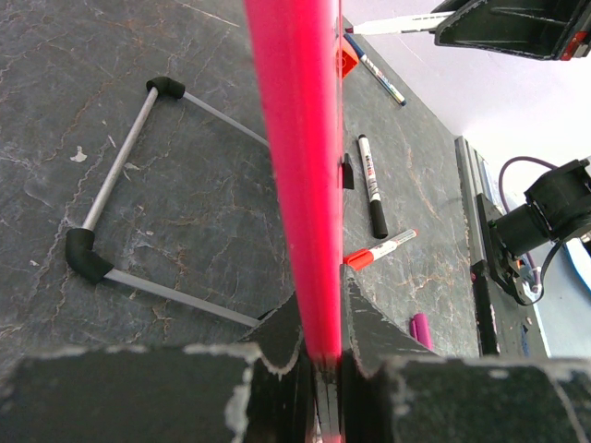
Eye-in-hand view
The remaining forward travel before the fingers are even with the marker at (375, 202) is 7.1 inches.
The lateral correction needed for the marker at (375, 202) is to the right.
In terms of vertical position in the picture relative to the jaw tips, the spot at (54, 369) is further down.
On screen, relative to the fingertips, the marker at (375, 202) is higher.
